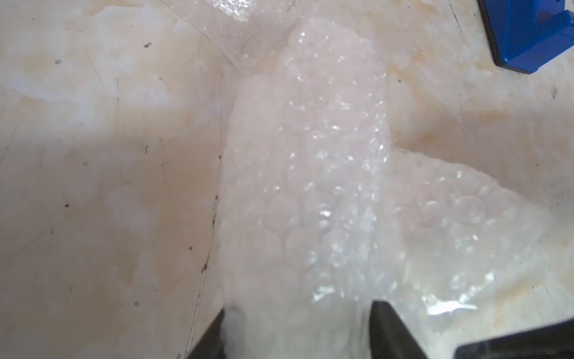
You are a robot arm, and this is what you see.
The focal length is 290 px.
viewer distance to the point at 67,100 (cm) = 14.2
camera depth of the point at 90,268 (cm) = 13.6
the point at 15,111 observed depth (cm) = 13.5
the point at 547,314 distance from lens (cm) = 24.3
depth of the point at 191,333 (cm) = 14.5
